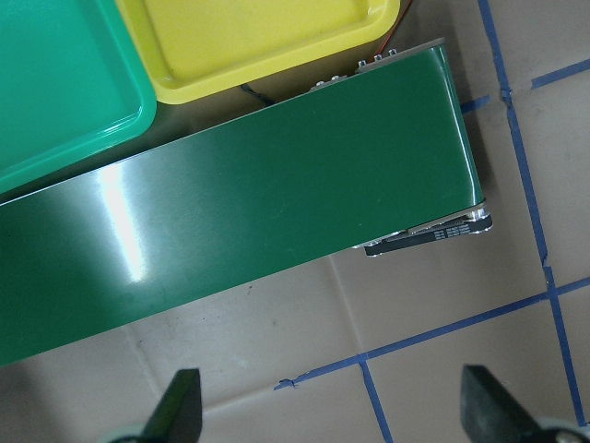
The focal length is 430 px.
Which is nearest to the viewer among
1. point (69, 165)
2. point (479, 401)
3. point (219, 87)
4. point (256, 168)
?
point (479, 401)

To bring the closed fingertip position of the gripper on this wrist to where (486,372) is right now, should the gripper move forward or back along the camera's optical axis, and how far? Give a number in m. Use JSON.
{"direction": "back", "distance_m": 0.021}

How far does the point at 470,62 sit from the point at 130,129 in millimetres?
356

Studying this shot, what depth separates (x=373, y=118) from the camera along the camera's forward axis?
15.14 inches

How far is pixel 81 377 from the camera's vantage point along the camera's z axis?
50.9 centimetres

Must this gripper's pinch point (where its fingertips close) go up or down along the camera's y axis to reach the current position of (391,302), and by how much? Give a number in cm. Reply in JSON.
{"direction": "down", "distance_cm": 3.8}

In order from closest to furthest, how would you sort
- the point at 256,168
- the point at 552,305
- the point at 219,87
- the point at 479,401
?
1. the point at 479,401
2. the point at 256,168
3. the point at 219,87
4. the point at 552,305

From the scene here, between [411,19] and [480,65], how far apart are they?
87 mm

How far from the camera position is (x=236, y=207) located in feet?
1.306

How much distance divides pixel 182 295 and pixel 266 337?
0.442 ft

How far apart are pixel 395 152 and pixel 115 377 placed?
0.415 meters

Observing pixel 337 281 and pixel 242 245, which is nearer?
pixel 242 245

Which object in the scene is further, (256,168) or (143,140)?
(143,140)

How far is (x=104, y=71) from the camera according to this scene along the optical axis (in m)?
0.434

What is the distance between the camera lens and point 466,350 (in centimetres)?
51.7

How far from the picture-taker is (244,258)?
0.408 meters

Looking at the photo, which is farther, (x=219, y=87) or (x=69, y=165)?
(x=69, y=165)

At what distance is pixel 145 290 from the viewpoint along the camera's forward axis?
1.351 feet

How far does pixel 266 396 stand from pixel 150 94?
37.0 centimetres

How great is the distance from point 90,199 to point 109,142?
66mm

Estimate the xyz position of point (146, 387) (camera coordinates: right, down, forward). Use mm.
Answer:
(-186, 203, 514)

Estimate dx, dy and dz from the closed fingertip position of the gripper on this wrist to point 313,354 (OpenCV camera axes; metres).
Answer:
(0.005, 0.103, 0.352)

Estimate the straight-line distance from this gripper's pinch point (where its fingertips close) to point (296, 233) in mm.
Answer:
250

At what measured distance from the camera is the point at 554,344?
519 millimetres

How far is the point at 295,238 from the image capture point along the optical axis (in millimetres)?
405

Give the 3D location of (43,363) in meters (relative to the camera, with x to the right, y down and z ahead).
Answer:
(-0.304, 0.171, 0.503)

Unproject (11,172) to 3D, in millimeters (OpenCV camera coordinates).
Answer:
(-297, -48, 436)
